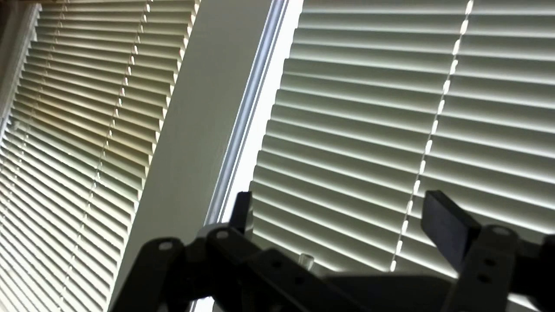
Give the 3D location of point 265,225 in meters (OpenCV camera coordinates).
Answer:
(-0.017, 0.080, 0.372)

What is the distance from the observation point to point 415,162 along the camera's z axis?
0.292m

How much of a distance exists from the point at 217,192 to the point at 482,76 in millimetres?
295

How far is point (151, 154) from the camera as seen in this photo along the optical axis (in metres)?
0.487

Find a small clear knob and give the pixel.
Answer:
(305, 260)

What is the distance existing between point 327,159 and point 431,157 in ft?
0.330

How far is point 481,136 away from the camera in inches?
10.52

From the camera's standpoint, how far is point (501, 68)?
266 mm

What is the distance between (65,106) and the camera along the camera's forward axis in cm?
64.5

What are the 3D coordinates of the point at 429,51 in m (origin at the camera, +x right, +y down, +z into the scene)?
(0.141, -0.100, 0.298)

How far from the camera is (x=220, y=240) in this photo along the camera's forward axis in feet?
0.367

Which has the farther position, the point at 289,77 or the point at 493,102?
the point at 289,77

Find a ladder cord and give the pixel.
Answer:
[428,146]

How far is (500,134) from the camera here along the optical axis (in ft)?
0.855

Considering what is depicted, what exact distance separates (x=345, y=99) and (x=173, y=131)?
243mm

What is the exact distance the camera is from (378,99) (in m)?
0.318

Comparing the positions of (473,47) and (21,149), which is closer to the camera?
(473,47)

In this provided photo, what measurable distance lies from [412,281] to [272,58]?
337 millimetres

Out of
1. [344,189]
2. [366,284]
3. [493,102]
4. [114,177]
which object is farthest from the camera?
[114,177]
